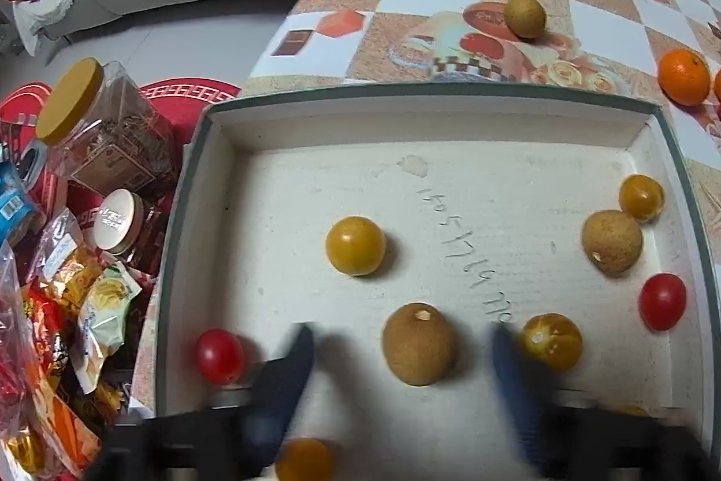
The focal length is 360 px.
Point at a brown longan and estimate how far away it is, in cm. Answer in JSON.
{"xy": [417, 344], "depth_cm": 10.8}
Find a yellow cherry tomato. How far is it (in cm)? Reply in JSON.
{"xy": [550, 342], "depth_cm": 10.8}
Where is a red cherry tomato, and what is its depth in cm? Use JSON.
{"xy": [219, 356], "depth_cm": 11.2}
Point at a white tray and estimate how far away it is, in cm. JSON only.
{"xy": [688, 212], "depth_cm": 11.6}
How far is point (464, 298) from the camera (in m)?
0.134
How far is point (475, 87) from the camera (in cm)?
13.3
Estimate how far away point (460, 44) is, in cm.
18.6
